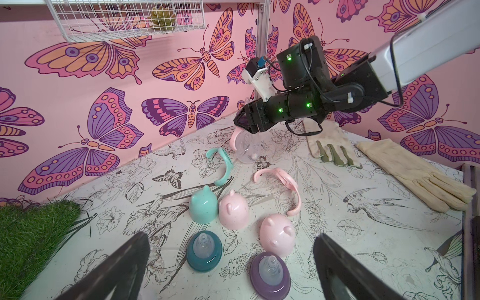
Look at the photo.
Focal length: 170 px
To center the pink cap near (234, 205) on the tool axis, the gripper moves 0.2 inches to the right and 6.7 inches down.
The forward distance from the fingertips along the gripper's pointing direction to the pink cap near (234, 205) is 7.7 inches.
